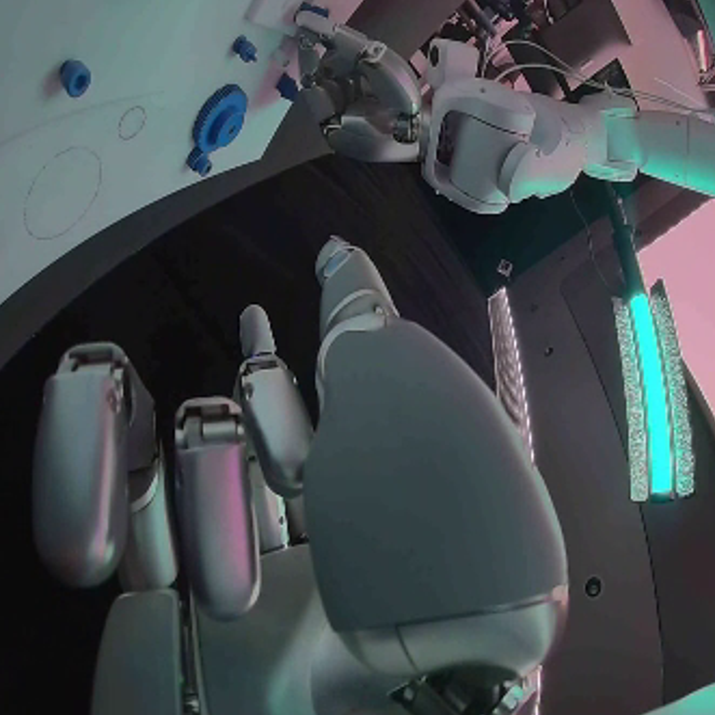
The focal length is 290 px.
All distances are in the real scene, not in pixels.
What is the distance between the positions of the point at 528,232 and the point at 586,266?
67.7 centimetres

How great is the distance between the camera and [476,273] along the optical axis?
9.129 feet

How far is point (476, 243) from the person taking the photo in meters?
2.68

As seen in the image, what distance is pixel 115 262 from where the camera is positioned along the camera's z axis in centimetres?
25.0

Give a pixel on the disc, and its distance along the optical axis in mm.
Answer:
(221, 117), 221 mm

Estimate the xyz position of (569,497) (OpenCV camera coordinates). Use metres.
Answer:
(1.137, 0.582, 1.245)

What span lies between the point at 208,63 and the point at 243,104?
0.216 ft

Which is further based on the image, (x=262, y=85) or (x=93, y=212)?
(x=262, y=85)

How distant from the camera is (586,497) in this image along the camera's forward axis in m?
1.17

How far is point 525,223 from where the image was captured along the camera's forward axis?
8.017ft

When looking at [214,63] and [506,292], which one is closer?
[214,63]

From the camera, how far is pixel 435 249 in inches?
83.44

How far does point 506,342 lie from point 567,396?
2.568ft

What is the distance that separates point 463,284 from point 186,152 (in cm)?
248.3

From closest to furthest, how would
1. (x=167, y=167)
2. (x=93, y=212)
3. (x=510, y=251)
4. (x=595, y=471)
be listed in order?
1. (x=93, y=212)
2. (x=167, y=167)
3. (x=595, y=471)
4. (x=510, y=251)

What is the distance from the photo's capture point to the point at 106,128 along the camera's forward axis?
0.13 metres

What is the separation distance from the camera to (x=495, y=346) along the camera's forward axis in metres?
2.38

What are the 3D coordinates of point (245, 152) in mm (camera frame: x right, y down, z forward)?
(-151, -229, 346)
